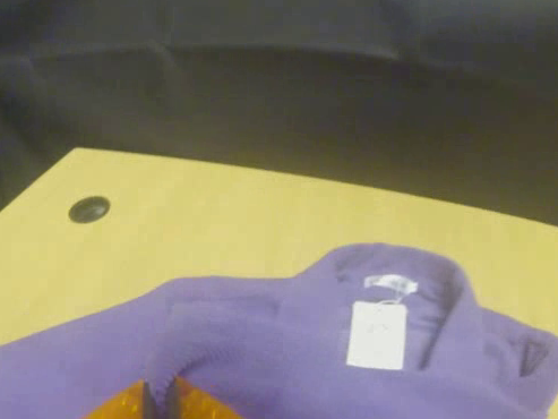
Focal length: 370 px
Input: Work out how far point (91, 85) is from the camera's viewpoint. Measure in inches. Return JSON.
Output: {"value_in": 19.3}
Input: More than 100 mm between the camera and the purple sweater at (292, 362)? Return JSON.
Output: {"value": true}
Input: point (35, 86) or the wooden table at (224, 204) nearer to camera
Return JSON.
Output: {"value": "wooden table at (224, 204)"}
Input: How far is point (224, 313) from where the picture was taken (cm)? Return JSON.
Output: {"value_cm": 28.1}
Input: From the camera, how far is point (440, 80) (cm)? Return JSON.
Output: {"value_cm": 37.7}
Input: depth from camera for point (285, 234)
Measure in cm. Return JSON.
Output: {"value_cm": 40.1}
